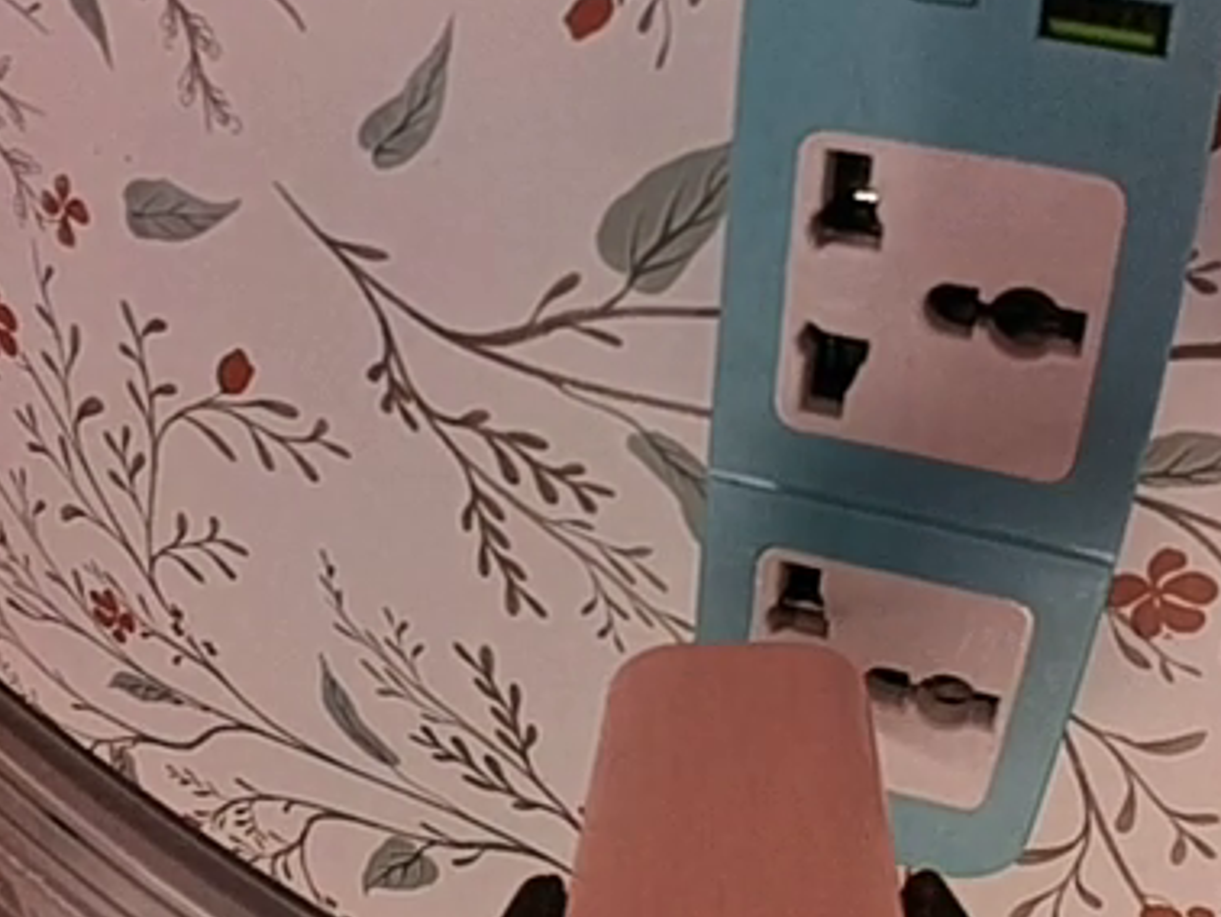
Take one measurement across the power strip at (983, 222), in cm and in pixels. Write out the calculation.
Actual span ≈ 4.8 cm
Edge pixels: (731, 202), (1188, 239)
Span in pixels = √((1188 − 731)² + (239 − 202)²) = 458 px
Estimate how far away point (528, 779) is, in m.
0.204
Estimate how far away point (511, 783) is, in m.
0.206
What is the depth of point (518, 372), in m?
0.171
